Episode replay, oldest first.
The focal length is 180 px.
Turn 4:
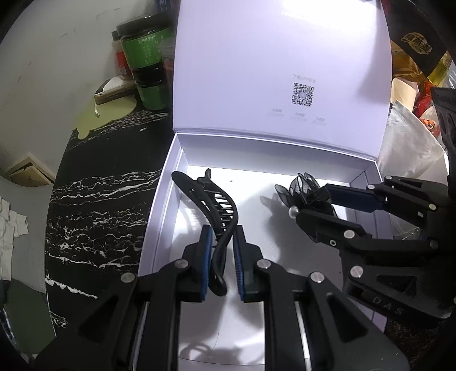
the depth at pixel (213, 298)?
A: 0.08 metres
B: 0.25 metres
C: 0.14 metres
C
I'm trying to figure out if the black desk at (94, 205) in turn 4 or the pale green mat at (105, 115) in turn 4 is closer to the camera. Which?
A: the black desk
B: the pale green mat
A
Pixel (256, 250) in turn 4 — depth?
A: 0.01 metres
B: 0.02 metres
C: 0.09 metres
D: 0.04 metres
C
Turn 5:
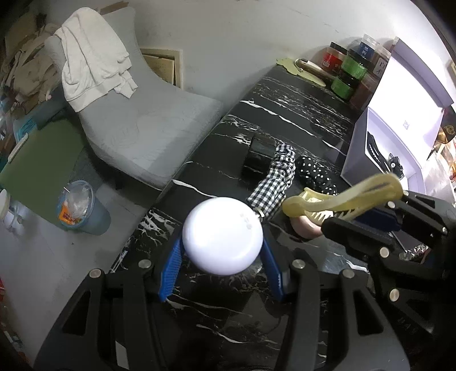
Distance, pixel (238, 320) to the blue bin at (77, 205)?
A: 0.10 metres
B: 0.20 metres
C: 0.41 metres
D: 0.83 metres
D
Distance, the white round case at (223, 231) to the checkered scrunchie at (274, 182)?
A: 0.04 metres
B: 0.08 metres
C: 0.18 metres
B
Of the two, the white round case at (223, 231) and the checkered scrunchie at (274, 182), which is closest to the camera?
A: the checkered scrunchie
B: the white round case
B
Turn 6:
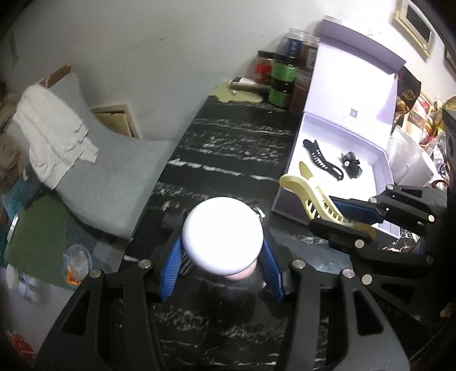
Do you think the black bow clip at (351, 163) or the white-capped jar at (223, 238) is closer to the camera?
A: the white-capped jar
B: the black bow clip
A
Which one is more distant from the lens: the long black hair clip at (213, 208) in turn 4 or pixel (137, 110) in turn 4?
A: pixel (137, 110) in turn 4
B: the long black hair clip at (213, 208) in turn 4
A
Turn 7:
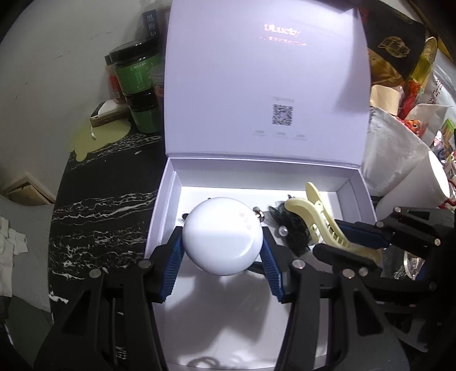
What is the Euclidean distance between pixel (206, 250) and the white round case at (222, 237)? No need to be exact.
0.01 metres
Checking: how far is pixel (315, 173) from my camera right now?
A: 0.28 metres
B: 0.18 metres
B
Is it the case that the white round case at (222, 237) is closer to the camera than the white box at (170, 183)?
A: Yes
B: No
A
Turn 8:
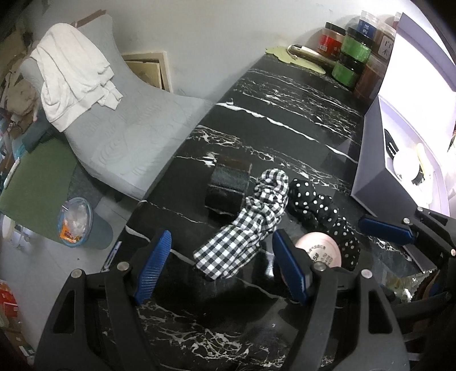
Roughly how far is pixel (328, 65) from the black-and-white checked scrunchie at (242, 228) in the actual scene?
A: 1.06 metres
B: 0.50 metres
B
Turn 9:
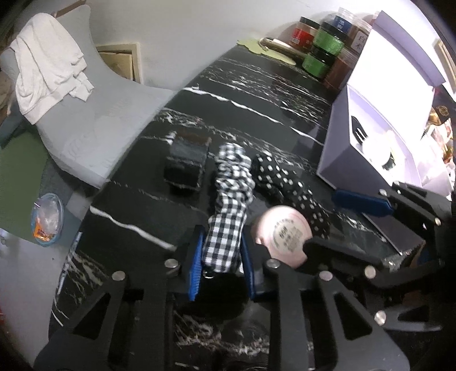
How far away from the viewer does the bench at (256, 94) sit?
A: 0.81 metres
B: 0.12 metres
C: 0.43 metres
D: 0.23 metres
D
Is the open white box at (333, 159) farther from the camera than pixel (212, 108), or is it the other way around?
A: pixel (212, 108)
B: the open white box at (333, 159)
A
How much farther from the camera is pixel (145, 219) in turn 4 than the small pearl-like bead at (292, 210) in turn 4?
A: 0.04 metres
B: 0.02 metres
A
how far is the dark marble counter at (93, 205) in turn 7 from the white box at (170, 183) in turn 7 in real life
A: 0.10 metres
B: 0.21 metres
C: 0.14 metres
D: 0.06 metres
C
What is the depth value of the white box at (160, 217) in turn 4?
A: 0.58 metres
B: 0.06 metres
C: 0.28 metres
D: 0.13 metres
D
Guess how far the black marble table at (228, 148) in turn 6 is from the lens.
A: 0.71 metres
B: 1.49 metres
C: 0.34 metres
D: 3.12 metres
C
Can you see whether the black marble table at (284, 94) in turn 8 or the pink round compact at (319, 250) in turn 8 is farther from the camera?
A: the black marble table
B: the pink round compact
A
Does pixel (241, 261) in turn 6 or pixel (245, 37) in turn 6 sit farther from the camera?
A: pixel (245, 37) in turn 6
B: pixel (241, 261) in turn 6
A
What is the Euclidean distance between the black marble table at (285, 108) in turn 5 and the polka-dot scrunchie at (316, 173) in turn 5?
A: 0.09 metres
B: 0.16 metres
B
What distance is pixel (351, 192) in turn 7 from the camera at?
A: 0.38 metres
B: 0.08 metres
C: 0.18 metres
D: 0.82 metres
C
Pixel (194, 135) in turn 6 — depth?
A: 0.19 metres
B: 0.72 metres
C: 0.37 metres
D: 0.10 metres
C
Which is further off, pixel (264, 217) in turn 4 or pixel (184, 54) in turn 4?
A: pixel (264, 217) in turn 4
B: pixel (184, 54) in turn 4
A
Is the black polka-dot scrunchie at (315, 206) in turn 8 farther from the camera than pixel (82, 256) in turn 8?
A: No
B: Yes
A
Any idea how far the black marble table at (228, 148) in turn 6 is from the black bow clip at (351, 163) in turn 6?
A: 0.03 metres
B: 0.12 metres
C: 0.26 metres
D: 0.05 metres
C
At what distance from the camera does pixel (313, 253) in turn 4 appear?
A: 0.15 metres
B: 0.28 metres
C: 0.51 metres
A
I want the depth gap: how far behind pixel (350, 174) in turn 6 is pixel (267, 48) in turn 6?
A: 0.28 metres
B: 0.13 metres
B
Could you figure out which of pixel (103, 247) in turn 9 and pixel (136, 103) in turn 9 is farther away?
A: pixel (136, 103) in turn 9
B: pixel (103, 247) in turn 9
A
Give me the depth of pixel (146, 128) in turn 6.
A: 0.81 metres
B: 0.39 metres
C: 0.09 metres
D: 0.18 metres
A
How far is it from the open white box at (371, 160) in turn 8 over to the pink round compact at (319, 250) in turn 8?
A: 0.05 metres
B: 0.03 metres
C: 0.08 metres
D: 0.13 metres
D
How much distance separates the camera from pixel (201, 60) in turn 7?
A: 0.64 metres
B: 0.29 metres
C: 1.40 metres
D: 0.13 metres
D
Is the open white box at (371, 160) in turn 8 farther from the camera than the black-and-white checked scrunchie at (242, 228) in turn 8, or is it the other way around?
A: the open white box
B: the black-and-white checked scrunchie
A
